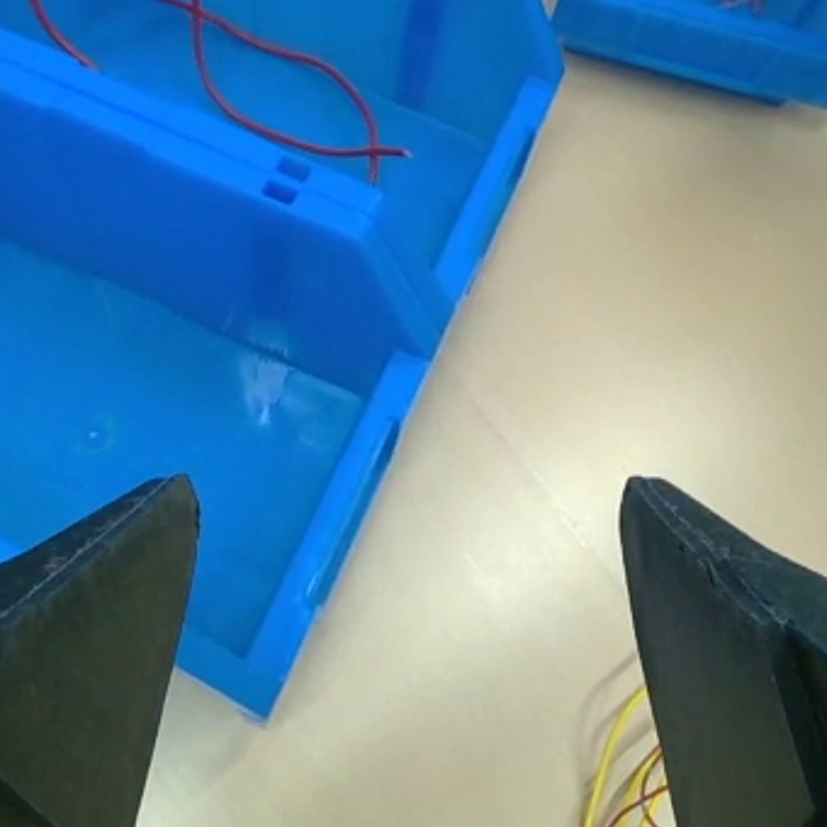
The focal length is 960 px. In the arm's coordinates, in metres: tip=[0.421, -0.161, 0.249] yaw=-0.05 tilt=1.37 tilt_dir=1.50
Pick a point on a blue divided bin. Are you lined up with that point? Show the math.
Blue divided bin: at (662, 13)
Where the gripper would land if it went straight down: (344, 719)
Offset right in the image ~ 0.134 m
Offset up in the image ~ 0.316 m
Image right, in the arm's axes = (cos(yaw), sin(yaw)) = (cos(-0.05), sin(-0.05)) = (0.999, -0.050)
Image up, in the arm's axes = (-sin(yaw), cos(yaw)) = (0.050, 0.999)
Move = offset right * image right + offset up * image up = 0.134 * (0.999, -0.050) + 0.316 * (0.050, 0.999) = (0.150, 0.309) m
New position = tip + move = (0.421, -0.161) + (0.150, 0.309) = (0.571, 0.148) m
Length of the move = sqrt(0.150**2 + 0.309**2) = 0.343 m
Lined up (within 0.02 m)? 0.343 >= 0.02, so no
